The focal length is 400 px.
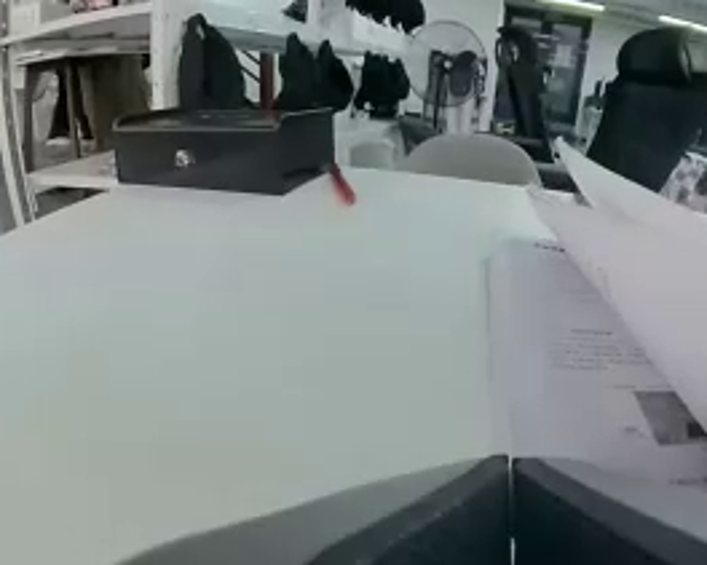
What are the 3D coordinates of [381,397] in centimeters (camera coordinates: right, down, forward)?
(1.0, 4.9, 17.2)

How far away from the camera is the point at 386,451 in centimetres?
14.6

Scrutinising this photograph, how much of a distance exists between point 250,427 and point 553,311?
16.0 centimetres

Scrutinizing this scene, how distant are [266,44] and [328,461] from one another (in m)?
1.186

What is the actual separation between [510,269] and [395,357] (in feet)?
0.365

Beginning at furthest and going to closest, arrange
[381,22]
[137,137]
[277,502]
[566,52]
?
[566,52], [381,22], [137,137], [277,502]

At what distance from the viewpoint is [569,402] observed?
0.144 m

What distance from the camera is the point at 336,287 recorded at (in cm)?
26.1

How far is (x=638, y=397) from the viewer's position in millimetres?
137

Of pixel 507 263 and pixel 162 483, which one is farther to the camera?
pixel 507 263

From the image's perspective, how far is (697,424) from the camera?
11.6cm

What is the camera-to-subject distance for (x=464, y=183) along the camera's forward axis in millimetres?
484

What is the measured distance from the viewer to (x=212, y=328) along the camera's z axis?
228 millimetres

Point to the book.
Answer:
(657,365)

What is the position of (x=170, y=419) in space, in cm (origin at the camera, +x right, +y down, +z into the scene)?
(-7.8, 5.5, 17.0)

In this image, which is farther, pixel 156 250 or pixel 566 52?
pixel 566 52

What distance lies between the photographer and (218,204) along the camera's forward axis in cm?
41.7

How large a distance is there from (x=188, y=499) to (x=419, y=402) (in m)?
0.093
